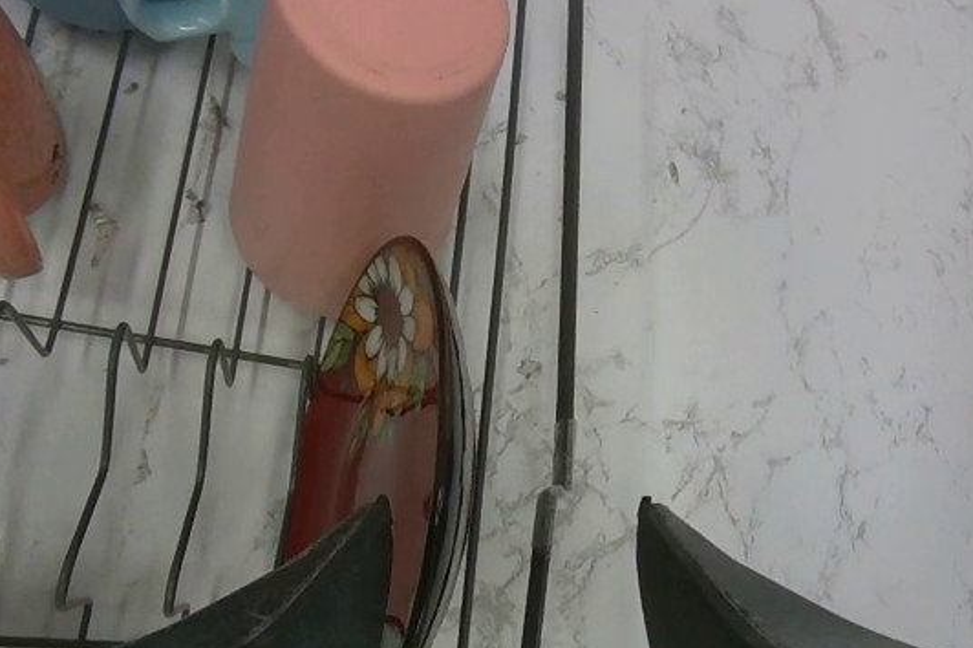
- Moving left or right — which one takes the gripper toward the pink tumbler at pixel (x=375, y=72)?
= left
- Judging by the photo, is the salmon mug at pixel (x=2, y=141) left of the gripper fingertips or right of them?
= left
